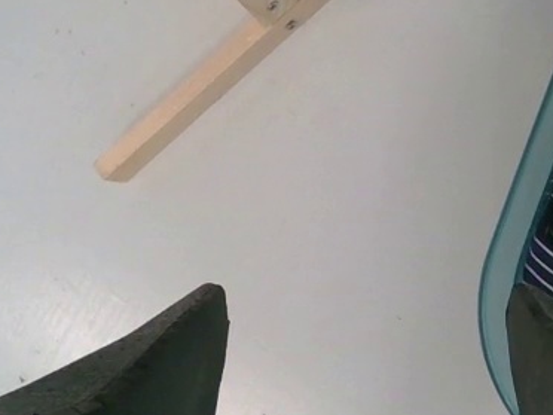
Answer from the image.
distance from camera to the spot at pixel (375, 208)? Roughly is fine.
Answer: Looks like 35 centimeters.
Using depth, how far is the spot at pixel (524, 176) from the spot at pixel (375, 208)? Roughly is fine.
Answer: It's about 11 centimeters.
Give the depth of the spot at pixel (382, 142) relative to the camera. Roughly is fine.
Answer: 35 centimeters.
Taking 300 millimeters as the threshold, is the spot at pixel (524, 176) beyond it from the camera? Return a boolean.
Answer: False
